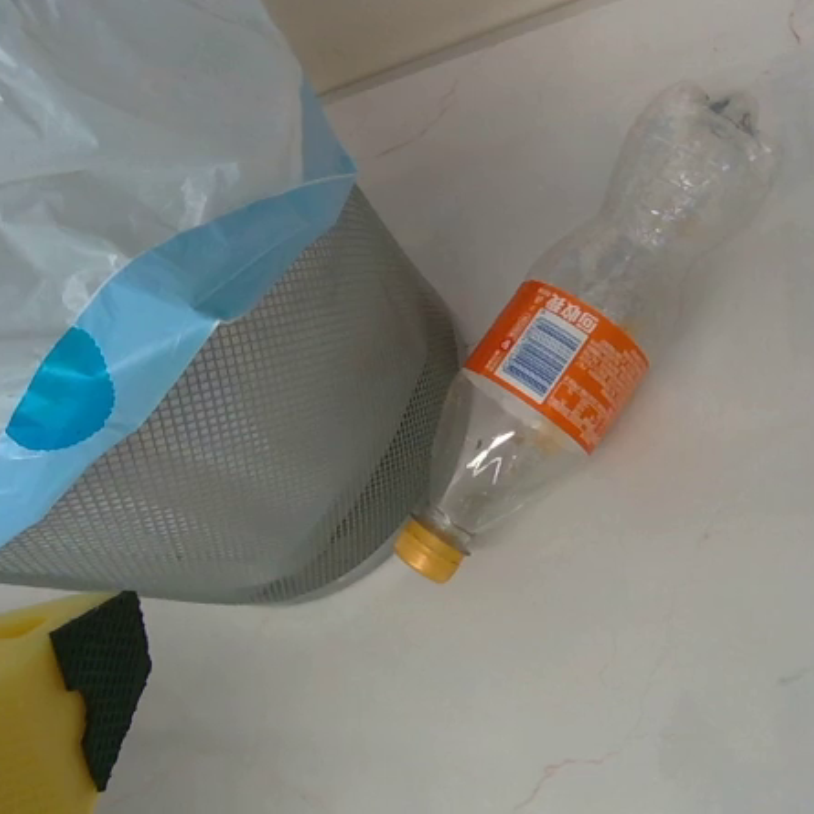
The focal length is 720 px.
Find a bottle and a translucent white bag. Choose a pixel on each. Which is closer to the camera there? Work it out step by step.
Bottle: at (547, 379), depth ~ 29.5 cm
Translucent white bag: at (112, 114), depth ~ 14.7 cm
Depths: 14.7 < 29.5
Answer: translucent white bag
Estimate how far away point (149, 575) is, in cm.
27.1
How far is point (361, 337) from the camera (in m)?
0.288
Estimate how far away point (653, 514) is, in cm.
32.1
